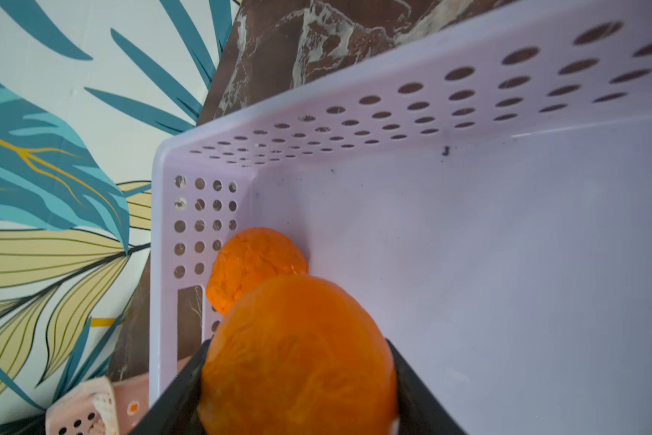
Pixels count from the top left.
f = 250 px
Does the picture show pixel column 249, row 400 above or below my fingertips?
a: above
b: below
b
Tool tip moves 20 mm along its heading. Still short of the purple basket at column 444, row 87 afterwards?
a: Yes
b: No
a
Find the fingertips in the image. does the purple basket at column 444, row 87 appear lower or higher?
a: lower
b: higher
b
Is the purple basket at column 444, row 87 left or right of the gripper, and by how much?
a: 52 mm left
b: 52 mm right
b
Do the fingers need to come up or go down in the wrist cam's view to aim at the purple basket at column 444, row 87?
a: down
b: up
b
